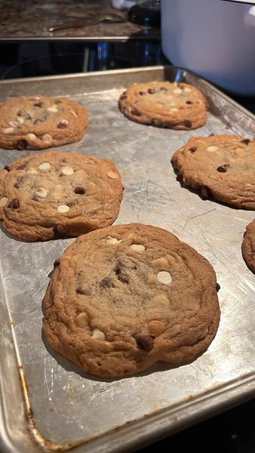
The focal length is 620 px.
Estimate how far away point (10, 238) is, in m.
0.455
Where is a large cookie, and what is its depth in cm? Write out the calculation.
Pixel: (130, 300)
Endpoints: (45, 308), (216, 293)
Span in the image = √((216 − 45)² + (308 − 293)²) = 172 px
Actual span ≈ 11.1 cm
Depth = focal length × actual span / span in the image = 620 × 11.1 / 172 = 40.0 cm
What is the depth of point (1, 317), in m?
0.390
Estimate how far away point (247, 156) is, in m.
0.526
